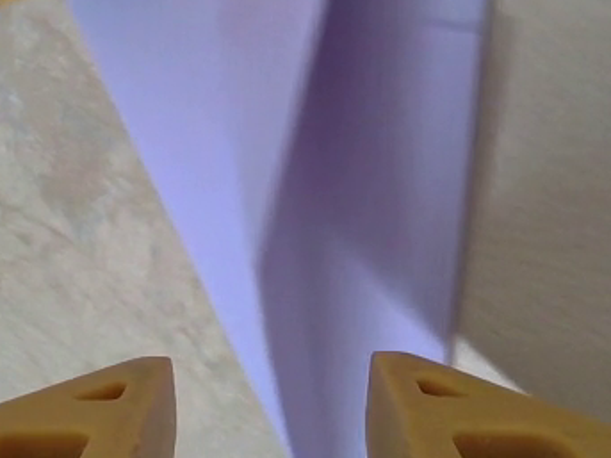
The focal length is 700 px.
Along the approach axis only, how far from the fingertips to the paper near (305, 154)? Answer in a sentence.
Depth-wise, along the approach, the paper near (305, 154) lies in front of the fingers by 1.4 inches.
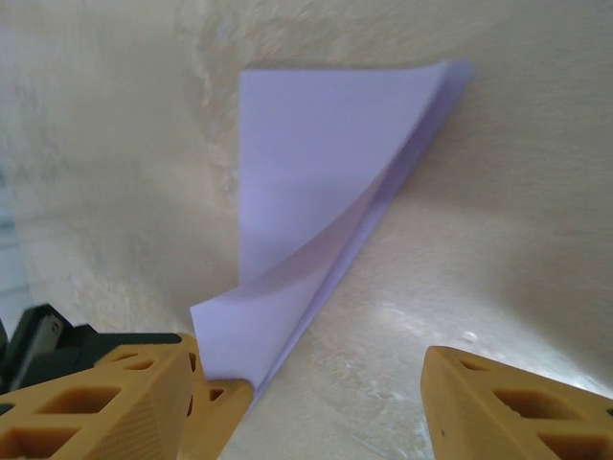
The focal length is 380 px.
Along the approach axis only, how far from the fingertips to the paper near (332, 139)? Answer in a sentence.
Depth-wise, along the approach, the paper near (332, 139) lies in front of the fingers by 2.4 inches.
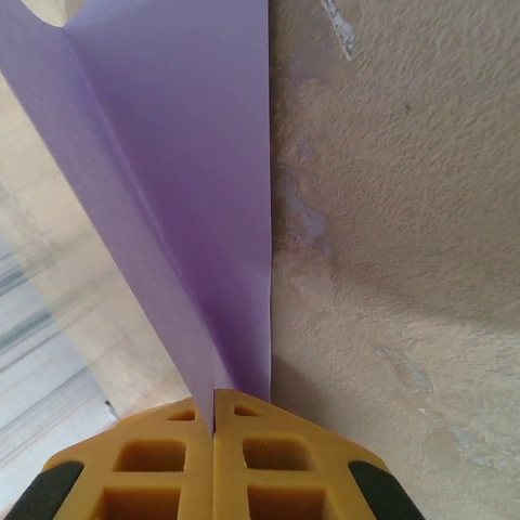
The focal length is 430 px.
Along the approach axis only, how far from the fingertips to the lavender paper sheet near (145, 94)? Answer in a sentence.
Depth-wise, along the approach, the lavender paper sheet near (145, 94) lies in front of the fingers by 1.7 inches.
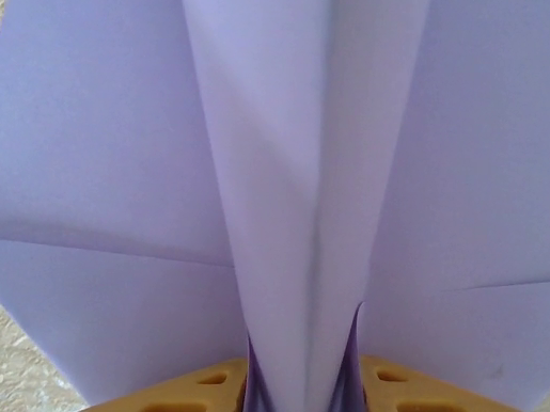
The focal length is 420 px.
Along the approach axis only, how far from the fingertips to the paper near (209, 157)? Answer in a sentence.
Depth-wise, along the approach, the paper near (209, 157) lies in front of the fingers by 0.7 inches.
